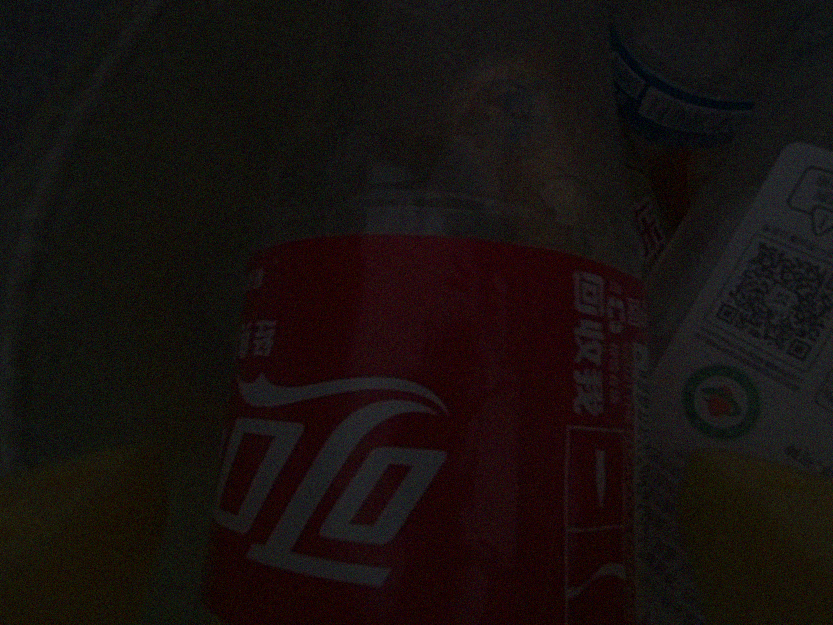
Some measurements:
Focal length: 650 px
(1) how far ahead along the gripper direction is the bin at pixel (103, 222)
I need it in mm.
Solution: 53 millimeters
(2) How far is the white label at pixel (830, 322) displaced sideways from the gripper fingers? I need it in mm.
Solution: 64 millimeters to the right
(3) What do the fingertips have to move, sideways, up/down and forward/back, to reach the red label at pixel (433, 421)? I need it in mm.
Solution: 1 millimeter to the right / 21 millimeters up / 12 millimeters back
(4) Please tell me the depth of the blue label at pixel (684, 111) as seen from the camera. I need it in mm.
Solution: 160 millimeters
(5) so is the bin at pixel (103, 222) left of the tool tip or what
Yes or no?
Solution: yes
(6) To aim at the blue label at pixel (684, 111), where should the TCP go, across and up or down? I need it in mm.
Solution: 65 millimeters to the right / 30 millimeters up
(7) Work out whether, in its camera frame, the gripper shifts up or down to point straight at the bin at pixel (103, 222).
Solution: up
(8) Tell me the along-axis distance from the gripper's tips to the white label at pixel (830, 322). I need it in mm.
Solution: 16 millimeters
